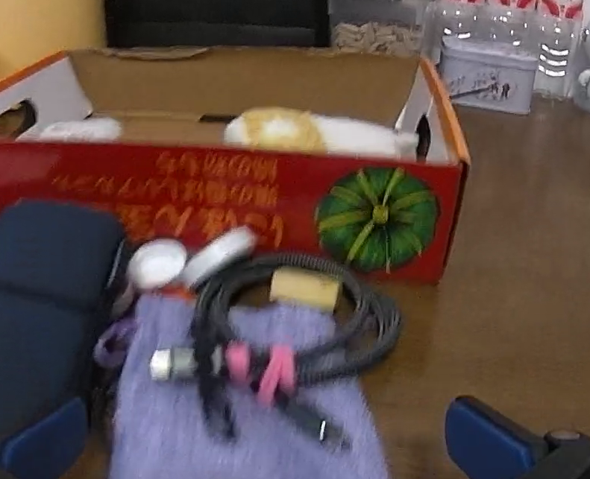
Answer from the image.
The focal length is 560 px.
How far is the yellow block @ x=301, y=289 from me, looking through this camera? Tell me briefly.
Its depth is about 260 mm.

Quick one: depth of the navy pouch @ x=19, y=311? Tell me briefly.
It's roughly 202 mm from the lens.

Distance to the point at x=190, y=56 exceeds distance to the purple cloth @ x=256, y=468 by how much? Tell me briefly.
286 mm behind.

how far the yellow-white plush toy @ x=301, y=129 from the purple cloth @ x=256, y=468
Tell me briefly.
200 mm or so.

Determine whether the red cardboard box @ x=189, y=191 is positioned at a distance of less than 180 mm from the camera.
no

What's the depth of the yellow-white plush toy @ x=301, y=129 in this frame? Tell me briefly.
The camera is 318 mm from the yellow-white plush toy @ x=301, y=129.

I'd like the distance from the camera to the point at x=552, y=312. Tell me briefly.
272 mm, roughly.

